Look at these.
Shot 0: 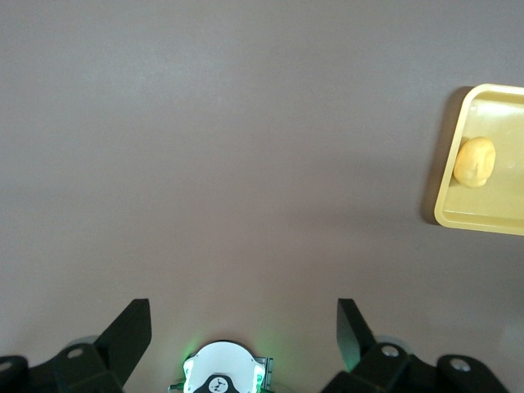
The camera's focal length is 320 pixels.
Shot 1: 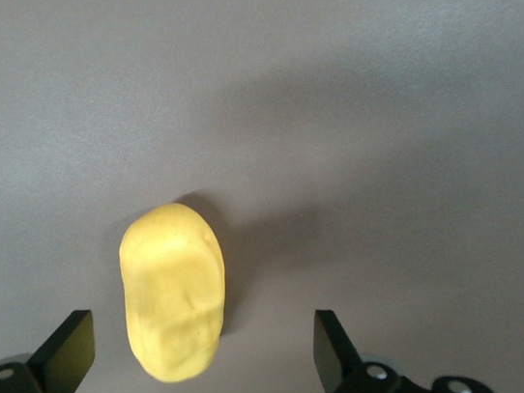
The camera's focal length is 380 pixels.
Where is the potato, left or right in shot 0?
Right
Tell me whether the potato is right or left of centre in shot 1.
Left
